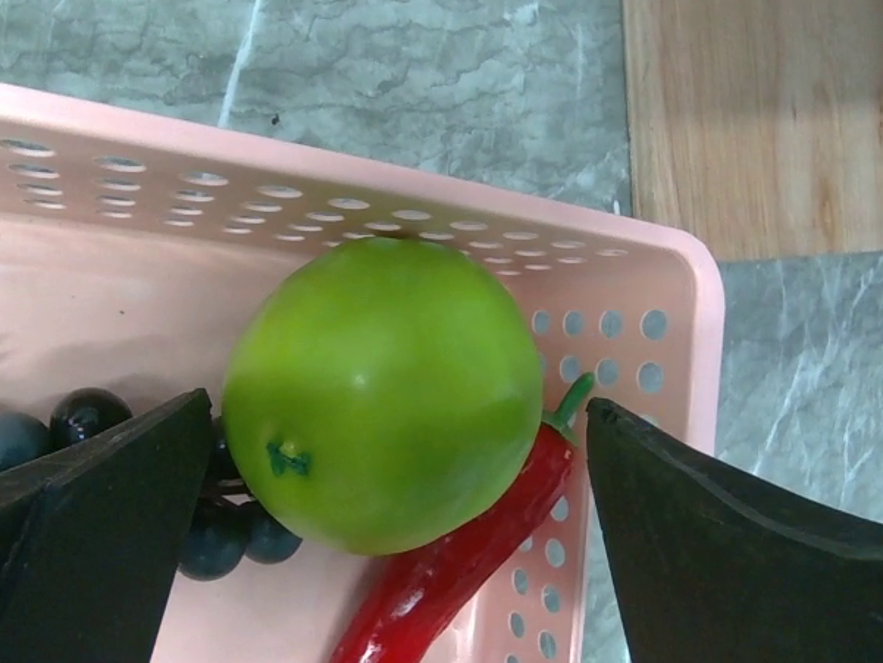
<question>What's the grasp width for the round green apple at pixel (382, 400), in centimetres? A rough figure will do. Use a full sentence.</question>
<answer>To grasp the round green apple at pixel (382, 400), the gripper must open about 7 cm.</answer>
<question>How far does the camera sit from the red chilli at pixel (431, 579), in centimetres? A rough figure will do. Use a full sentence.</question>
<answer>The camera is separated from the red chilli at pixel (431, 579) by 20 cm.</answer>
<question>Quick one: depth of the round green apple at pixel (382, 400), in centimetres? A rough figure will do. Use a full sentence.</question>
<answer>Measured from the camera, the round green apple at pixel (382, 400) is 13 cm away.</answer>
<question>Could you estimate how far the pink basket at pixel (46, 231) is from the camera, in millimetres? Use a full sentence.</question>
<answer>The pink basket at pixel (46, 231) sits 167 mm from the camera.</answer>
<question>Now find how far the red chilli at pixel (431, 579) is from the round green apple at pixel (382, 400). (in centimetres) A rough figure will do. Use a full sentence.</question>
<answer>The distance of the round green apple at pixel (382, 400) from the red chilli at pixel (431, 579) is about 9 cm.</answer>
